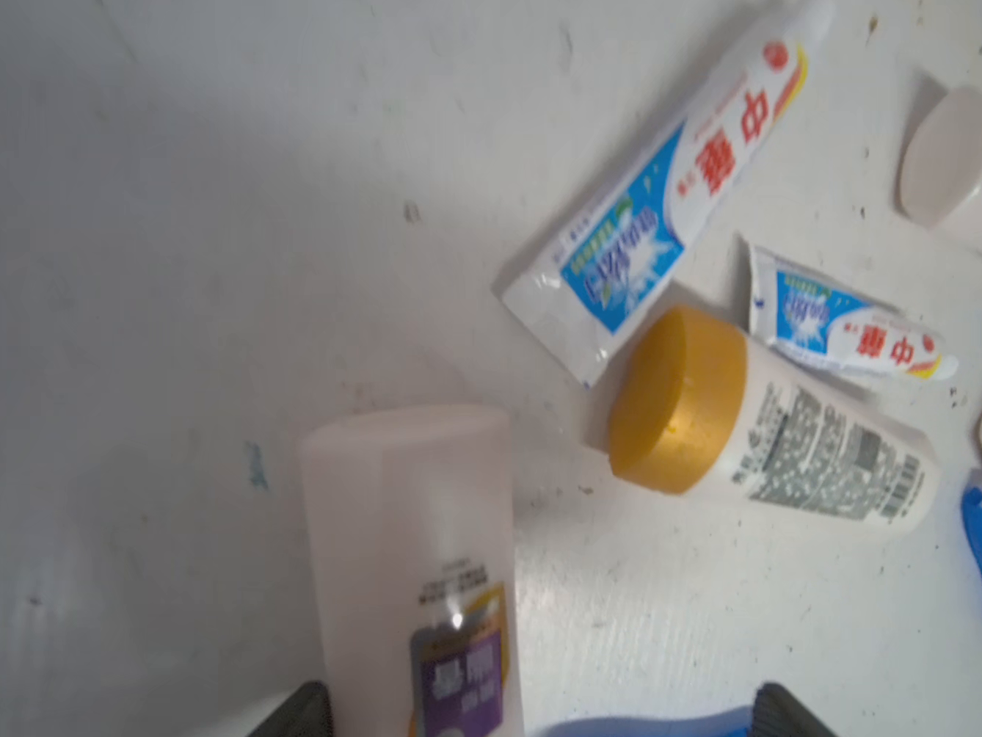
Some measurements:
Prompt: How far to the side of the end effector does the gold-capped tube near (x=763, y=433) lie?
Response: 0.063 m to the right

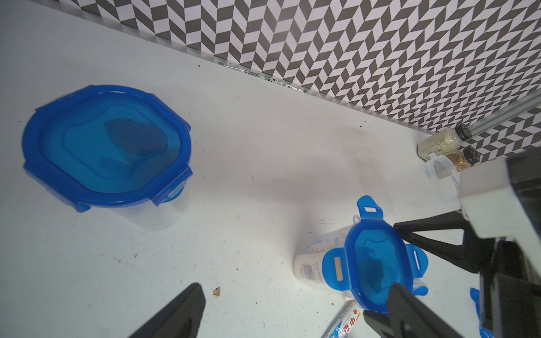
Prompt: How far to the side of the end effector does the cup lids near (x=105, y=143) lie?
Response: 0.134 m to the left

